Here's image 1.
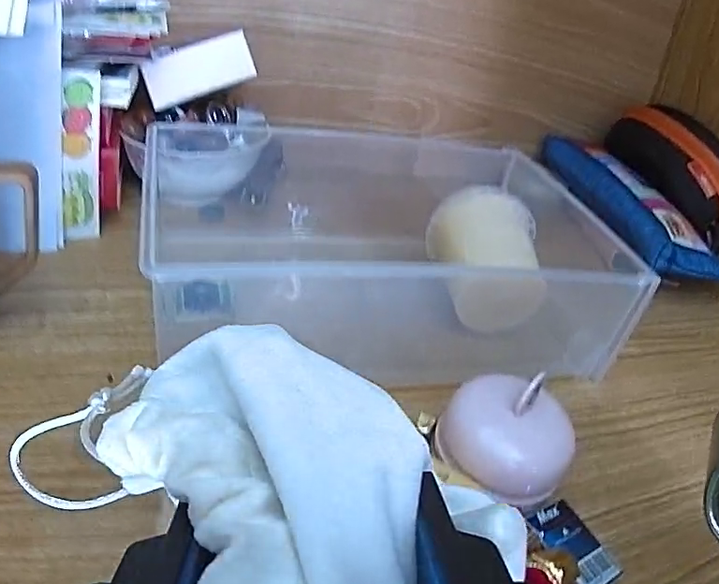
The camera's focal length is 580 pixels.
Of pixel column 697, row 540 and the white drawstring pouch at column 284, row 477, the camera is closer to the white drawstring pouch at column 284, row 477.
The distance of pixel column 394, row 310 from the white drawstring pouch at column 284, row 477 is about 16 cm.
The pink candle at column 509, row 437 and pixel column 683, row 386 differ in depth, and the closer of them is the pink candle at column 509, row 437.
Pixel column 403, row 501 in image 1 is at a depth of 10 cm.
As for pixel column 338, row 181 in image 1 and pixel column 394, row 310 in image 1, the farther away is pixel column 338, row 181 in image 1.
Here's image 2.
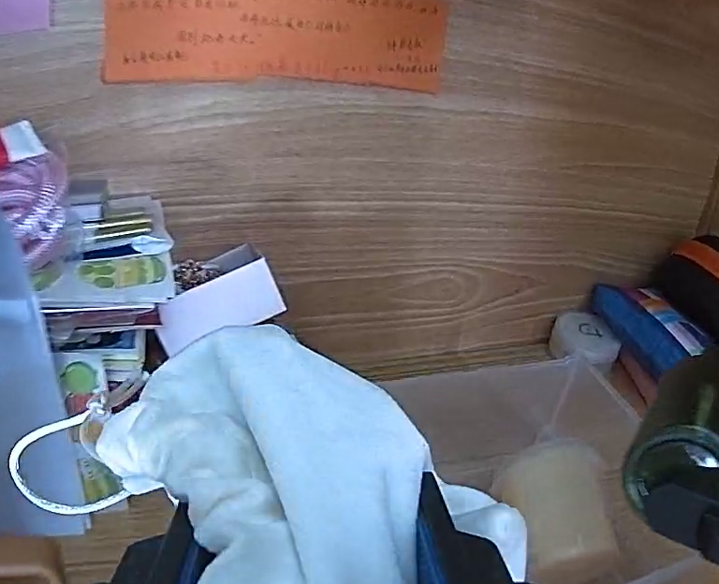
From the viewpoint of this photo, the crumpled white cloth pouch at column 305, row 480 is 9 cm away.
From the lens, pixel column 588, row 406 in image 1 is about 31 cm away.
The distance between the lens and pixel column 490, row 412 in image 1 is 23 cm.
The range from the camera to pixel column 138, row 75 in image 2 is 30 cm.
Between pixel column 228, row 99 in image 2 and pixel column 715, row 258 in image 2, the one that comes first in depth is pixel column 228, row 99 in image 2.
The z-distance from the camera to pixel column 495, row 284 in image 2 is 46 cm.
